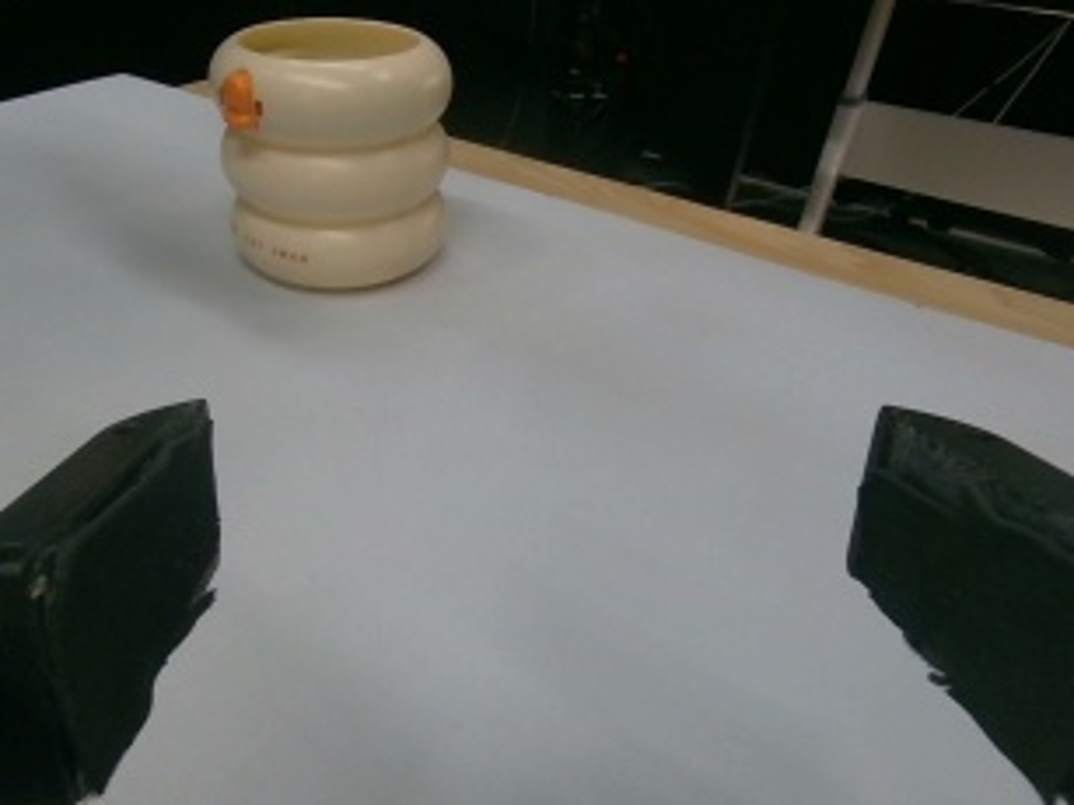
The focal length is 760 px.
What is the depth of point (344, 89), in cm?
29.2
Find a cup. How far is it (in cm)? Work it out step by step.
Position in the image: (330, 148)
Edge pixels: (222, 154), (446, 154)
Apparent size = 446 − 222 = 224 px
Actual size ≈ 9.6 cm
Depth = focal length × actual size / apparent size = 760 × 9.6 / 224 = 32.6 cm
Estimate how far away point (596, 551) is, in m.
0.229
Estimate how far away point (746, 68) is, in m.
1.531
